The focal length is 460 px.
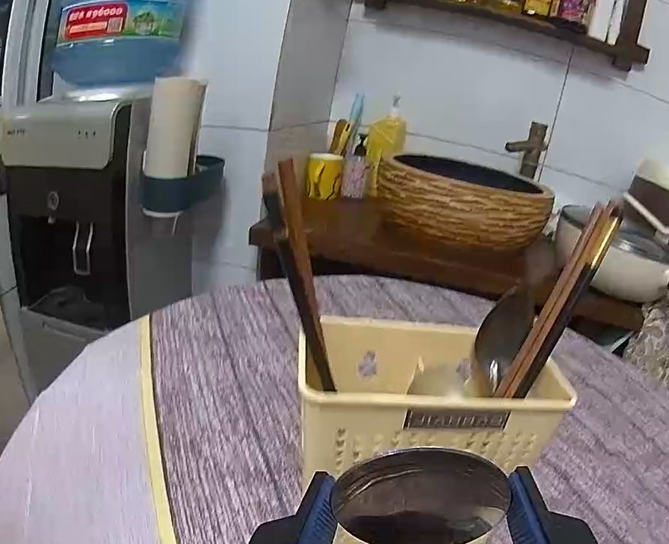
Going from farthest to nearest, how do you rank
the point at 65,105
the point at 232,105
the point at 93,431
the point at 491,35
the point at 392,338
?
1. the point at 491,35
2. the point at 232,105
3. the point at 65,105
4. the point at 93,431
5. the point at 392,338

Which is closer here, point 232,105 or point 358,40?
point 232,105

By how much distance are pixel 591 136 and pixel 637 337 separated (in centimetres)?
59.1

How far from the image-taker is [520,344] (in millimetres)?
254

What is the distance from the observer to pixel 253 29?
810mm

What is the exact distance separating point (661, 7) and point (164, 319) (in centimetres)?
136.0

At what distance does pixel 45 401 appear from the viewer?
369mm

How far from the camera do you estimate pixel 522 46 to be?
1030 millimetres

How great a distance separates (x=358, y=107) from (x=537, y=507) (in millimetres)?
1180

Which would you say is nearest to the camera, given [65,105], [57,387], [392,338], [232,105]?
[392,338]

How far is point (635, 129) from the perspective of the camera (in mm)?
1008

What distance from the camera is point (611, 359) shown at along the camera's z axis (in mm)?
552

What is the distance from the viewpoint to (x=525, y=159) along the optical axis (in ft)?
3.463

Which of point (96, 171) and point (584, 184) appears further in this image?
point (584, 184)

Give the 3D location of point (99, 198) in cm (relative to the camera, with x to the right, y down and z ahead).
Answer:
(-39.7, -13.7, 69.4)

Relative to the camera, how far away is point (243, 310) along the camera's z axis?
1.860 ft

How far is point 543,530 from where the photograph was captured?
76 mm

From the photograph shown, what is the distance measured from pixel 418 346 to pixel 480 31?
108.7 centimetres

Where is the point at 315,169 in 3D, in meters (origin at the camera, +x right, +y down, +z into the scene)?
(-0.053, -0.251, 1.108)

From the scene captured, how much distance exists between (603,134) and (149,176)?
3.533 ft

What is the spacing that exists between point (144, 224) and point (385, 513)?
0.791 m

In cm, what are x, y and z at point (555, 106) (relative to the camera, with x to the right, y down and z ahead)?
(54.9, -46.2, 105.8)

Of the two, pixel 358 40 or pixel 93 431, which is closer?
pixel 93 431
